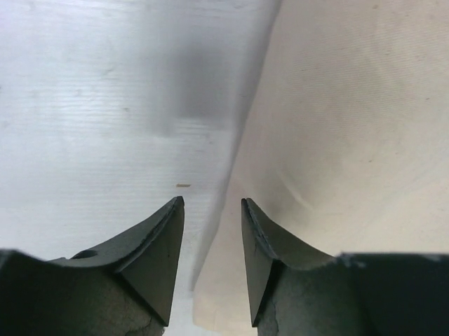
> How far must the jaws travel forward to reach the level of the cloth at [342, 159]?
Around 5.8 cm.
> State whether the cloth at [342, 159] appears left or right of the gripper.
Right.
